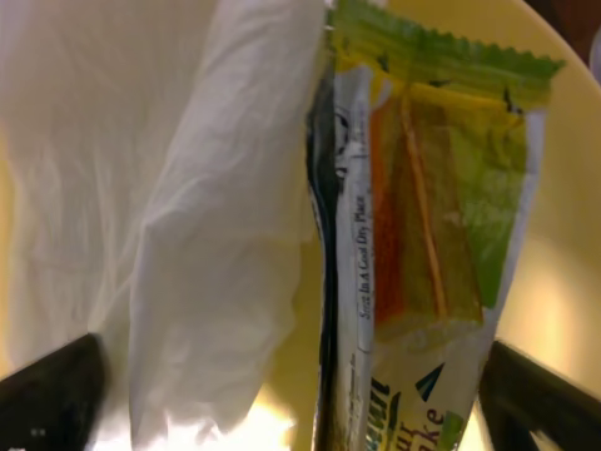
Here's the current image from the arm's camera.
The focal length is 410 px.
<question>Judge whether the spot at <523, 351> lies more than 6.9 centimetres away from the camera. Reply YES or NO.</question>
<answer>YES</answer>
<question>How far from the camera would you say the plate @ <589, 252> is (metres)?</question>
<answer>Maybe 0.106 metres.</answer>
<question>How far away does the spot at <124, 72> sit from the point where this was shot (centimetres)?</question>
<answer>Close to 9.9 centimetres.</answer>
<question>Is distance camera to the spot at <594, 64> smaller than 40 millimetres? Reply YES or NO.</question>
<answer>NO</answer>
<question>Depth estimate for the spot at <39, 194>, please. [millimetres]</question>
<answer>Maybe 99 millimetres.</answer>
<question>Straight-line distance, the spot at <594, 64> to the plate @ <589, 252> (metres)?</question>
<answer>Looks like 0.051 metres.</answer>
